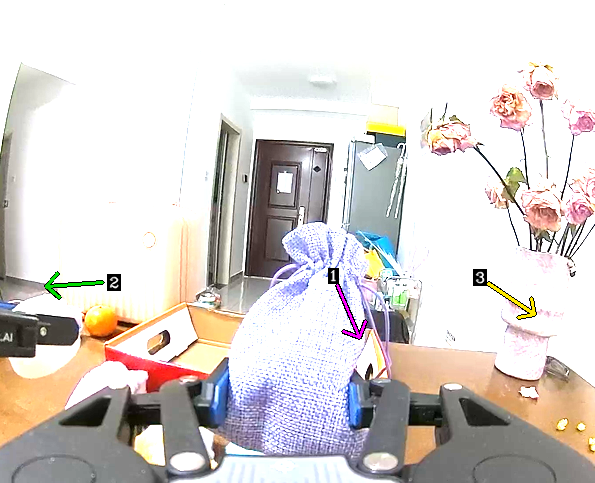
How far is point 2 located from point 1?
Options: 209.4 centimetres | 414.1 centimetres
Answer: 414.1 centimetres
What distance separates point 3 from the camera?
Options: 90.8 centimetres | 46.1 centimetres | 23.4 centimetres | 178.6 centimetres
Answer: 46.1 centimetres
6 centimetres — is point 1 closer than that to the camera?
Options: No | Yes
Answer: No
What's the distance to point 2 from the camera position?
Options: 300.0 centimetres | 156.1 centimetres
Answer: 300.0 centimetres
